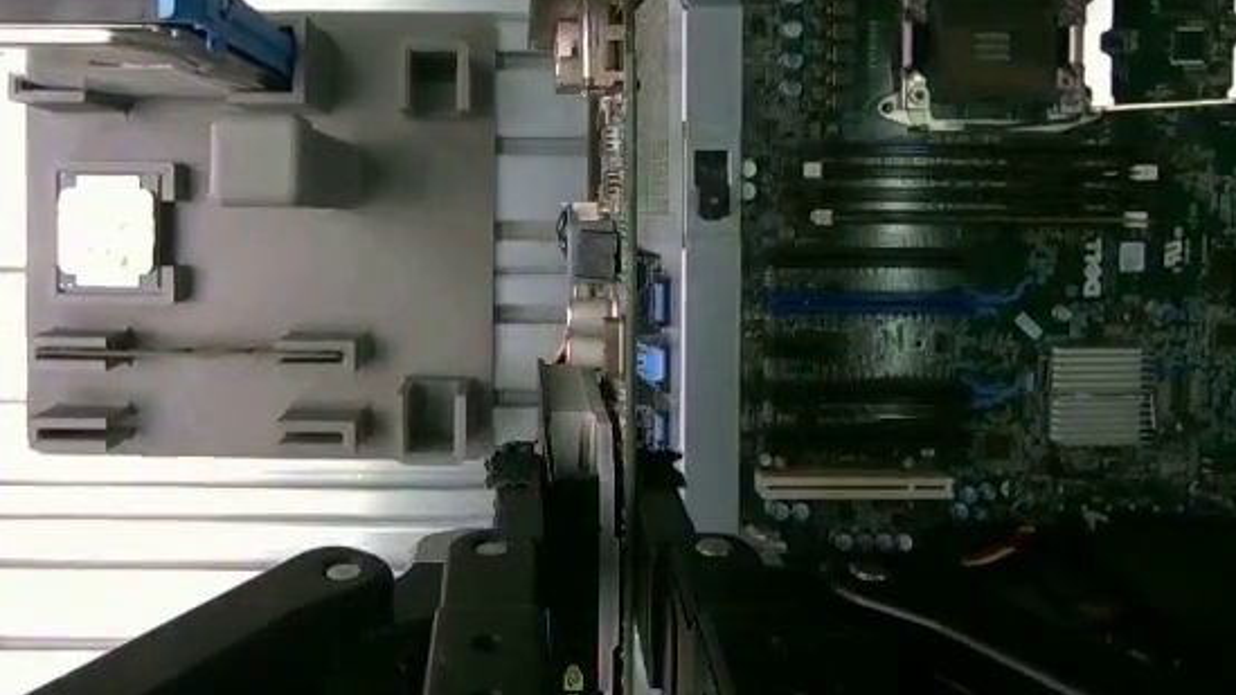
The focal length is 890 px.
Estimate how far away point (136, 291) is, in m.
0.402
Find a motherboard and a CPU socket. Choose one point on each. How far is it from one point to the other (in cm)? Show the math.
Motherboard: at (1000, 115), depth ≈ 39.7 cm
CPU socket: at (991, 55), depth ≈ 39.6 cm
Gap across the image ≈ 2.8 cm
Depth gap = 39.7 − 39.6 = 0.1 cm
Total distance = √(gap across the image² + depth gap²) = √(2.8² + 0.1²) = 2.8 cm
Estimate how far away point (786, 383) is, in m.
0.400
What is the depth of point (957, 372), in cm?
40.1
